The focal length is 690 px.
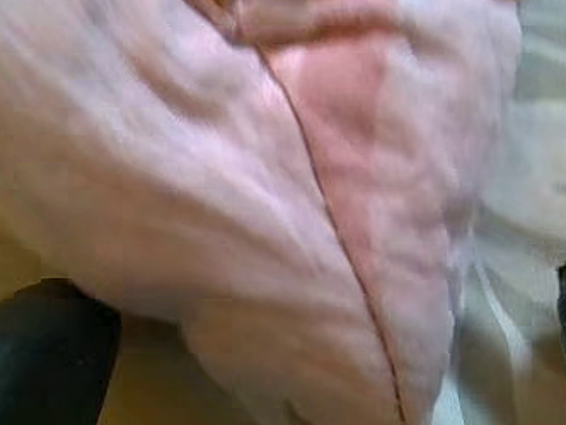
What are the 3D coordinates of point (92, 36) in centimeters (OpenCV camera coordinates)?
(-1.8, -1.7, 6.9)

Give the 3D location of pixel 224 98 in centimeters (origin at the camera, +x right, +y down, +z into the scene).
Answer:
(-0.6, -1.2, 7.5)

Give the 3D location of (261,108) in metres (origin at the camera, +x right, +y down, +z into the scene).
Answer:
(-0.002, -0.011, 0.078)

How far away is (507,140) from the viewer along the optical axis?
0.11m

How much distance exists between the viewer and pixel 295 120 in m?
0.08

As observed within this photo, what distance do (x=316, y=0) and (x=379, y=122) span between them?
0.050ft

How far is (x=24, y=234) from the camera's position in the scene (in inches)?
3.05

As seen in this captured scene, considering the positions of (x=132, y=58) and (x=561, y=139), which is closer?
(x=132, y=58)

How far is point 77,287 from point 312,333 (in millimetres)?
31

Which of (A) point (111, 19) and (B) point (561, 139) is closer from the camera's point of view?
(A) point (111, 19)

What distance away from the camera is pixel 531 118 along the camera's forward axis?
10.9cm

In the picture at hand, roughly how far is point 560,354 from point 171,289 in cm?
6.6

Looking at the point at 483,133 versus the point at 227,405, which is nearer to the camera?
the point at 483,133

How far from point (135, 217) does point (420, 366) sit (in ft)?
0.13

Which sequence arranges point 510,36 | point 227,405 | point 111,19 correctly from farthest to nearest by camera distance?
point 227,405 → point 510,36 → point 111,19

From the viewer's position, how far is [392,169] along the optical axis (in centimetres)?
8.1

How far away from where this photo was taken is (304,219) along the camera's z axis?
79 millimetres

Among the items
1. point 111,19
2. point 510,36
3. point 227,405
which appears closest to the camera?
point 111,19

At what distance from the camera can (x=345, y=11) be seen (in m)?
0.08

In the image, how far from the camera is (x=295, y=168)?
0.08 meters

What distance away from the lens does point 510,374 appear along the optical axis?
0.348 feet
